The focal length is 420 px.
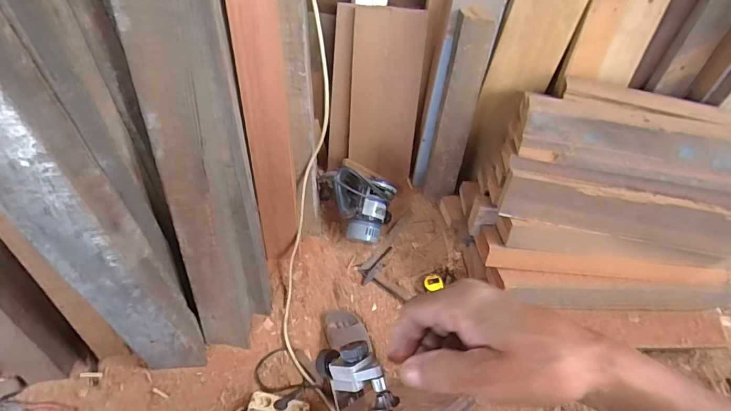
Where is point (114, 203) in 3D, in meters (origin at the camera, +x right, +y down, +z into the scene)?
(-0.481, -0.005, 0.808)

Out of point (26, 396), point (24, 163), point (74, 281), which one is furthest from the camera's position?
point (26, 396)

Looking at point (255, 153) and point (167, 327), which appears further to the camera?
point (255, 153)

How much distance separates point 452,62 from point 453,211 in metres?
0.444

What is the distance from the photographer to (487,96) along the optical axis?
1.288m

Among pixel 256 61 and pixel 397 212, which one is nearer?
pixel 256 61

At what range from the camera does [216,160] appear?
3.081ft

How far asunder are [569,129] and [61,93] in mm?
1027

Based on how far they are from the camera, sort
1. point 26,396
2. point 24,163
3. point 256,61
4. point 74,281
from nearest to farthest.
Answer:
point 24,163, point 74,281, point 256,61, point 26,396

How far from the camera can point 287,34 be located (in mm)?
994

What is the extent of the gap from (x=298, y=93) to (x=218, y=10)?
25.7cm

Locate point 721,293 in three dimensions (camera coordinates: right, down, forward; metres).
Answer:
(0.993, 0.245, 1.174)

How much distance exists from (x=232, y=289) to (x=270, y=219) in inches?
10.18

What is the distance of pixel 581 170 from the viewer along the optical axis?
1.054 meters

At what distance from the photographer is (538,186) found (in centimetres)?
102.5

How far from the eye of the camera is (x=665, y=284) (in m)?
1.148

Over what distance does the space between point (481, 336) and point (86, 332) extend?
1.168 metres

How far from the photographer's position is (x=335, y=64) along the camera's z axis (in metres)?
1.332

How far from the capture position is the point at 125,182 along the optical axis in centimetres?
86.9

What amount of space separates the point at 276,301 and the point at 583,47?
114.0 centimetres

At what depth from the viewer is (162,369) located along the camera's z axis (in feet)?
3.808

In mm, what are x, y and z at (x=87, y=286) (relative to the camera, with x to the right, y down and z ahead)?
(-583, 170, 883)

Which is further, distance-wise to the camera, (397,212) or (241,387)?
(397,212)
